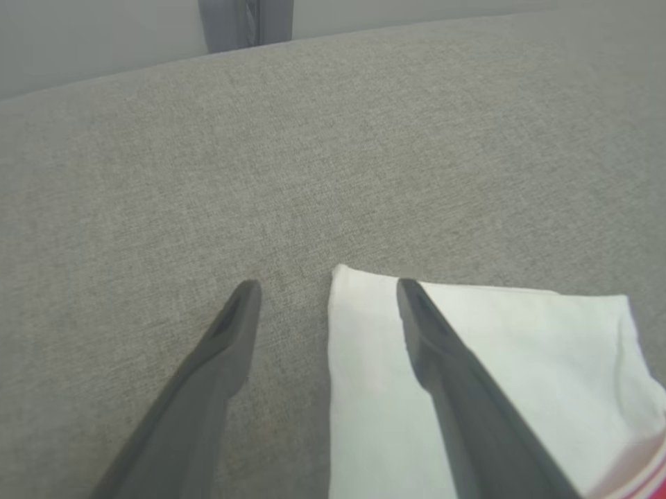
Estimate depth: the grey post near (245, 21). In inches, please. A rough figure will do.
roughly 17 inches
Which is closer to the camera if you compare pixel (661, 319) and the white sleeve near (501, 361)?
the white sleeve near (501, 361)
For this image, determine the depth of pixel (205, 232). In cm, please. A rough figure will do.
roughly 14 centimeters
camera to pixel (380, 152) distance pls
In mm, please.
roughly 175 millimeters
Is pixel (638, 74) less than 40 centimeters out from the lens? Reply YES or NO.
YES
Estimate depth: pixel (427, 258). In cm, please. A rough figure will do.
roughly 15 centimeters
